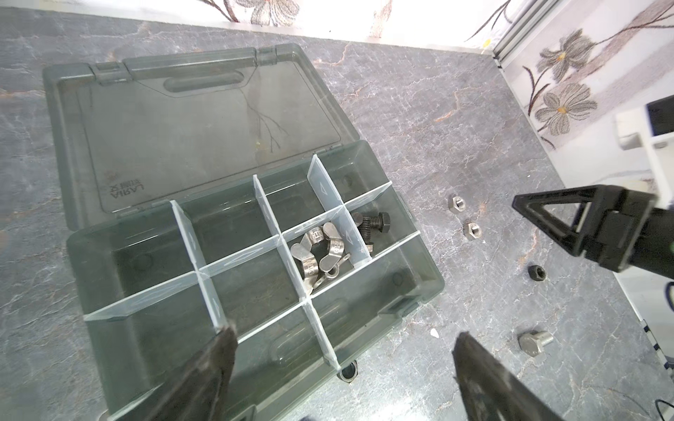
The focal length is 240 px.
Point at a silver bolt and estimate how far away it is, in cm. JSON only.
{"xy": [533, 342], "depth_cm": 31.4}
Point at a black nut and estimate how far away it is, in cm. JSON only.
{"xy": [537, 273], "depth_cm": 36.9}
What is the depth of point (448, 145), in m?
0.423
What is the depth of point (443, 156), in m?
0.409
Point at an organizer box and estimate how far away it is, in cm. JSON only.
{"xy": [418, 292], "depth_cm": 28.0}
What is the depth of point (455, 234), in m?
0.360
